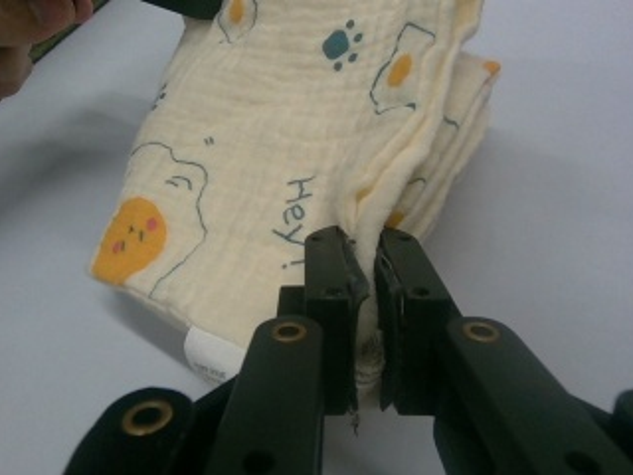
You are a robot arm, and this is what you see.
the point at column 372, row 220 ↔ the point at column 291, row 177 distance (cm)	4.7
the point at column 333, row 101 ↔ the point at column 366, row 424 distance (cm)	10.6
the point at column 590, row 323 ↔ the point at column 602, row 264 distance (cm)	2.2
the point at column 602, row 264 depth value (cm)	14.1
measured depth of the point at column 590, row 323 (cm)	13.3
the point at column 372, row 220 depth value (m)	0.099
